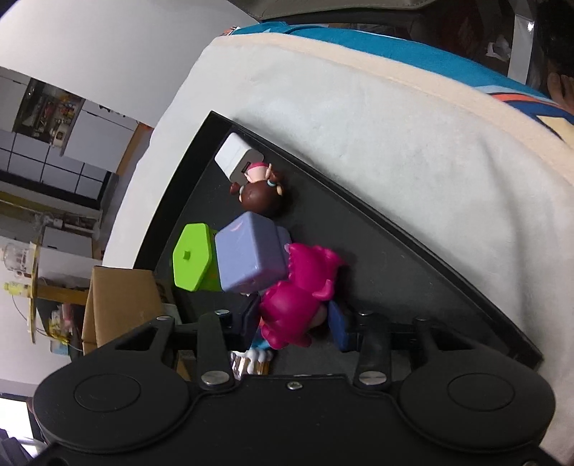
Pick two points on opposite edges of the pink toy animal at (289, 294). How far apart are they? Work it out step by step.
Actual size ≈ 2.8 cm
Edges: (269, 287), (324, 306)
Apparent size = sqrt((324 - 269)^2 + (306 - 287)^2) = 58 px
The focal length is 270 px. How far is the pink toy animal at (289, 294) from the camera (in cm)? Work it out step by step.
Depth = focal length * actual size / apparent size = 270 * 2.8 / 58 = 13.0 cm
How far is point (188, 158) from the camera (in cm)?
27.0
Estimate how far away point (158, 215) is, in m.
0.285
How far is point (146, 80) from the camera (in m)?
0.996
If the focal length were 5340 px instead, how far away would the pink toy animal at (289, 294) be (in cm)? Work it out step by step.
Depth = focal length * actual size / apparent size = 5340 * 2.8 / 58 = 257.8 cm
